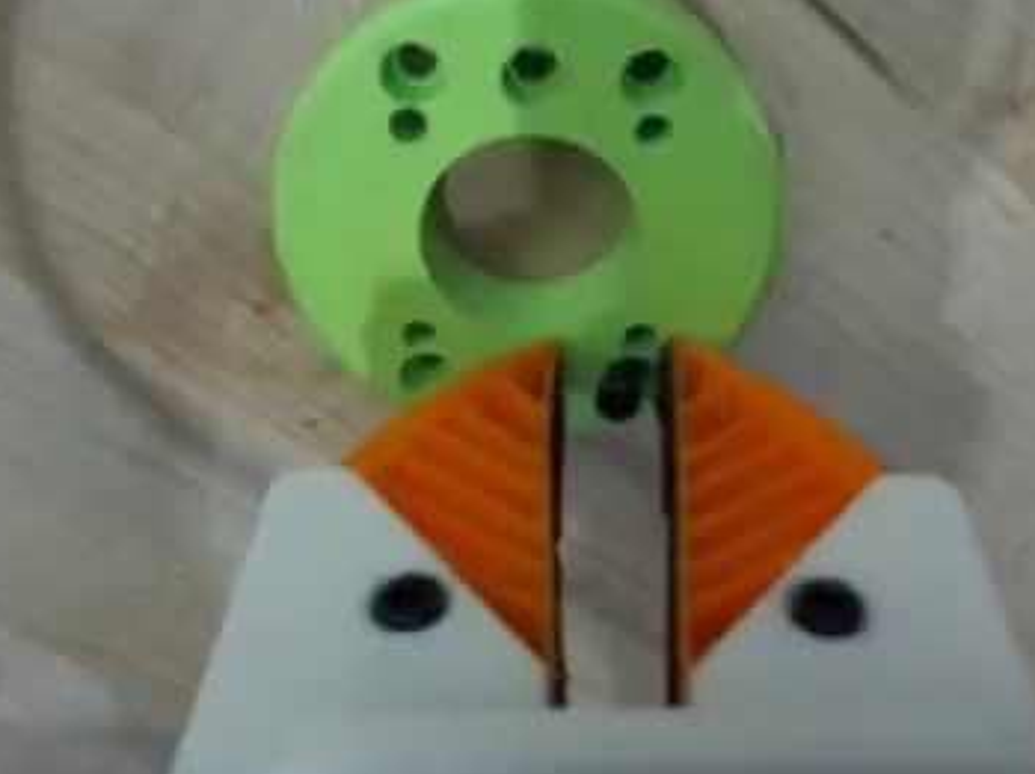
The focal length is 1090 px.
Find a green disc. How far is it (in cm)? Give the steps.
Location: (713, 155)
Endpoints: (276, 148), (778, 220)
Size in pixels = sqrt((778 - 276)**2 + (220 - 148)**2) = 507 px
True size ~ 8.5 cm
Distance = focal length * true size / size in pixels = 1090 * 8.5 / 507 = 18.3 cm
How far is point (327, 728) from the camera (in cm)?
11.6
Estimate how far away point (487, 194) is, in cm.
20.3
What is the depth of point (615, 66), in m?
0.171
